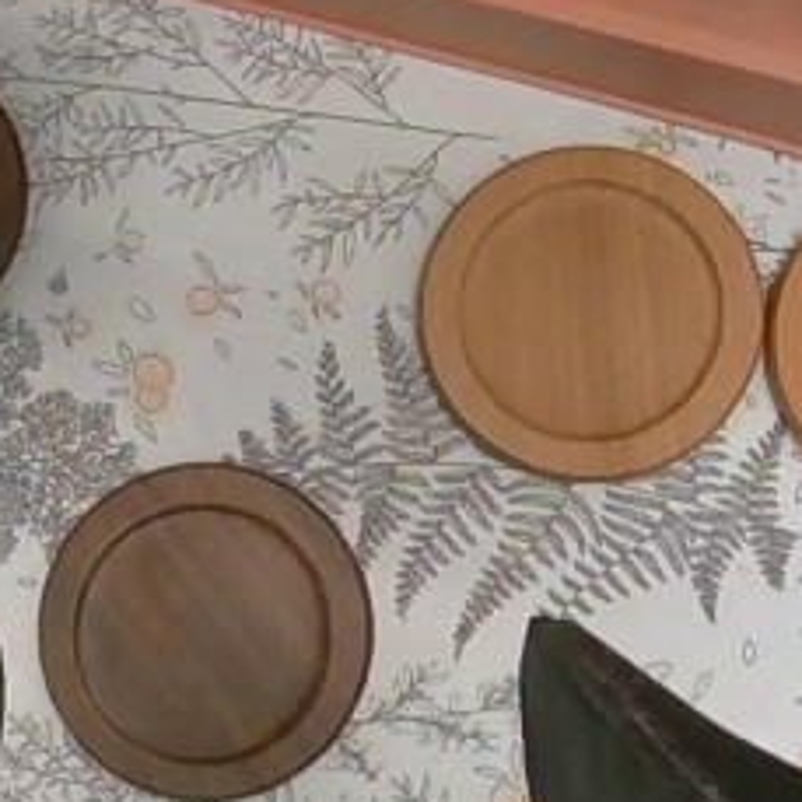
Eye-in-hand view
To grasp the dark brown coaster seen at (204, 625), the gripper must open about 0.090 m.
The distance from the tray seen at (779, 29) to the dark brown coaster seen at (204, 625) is 0.217 m.
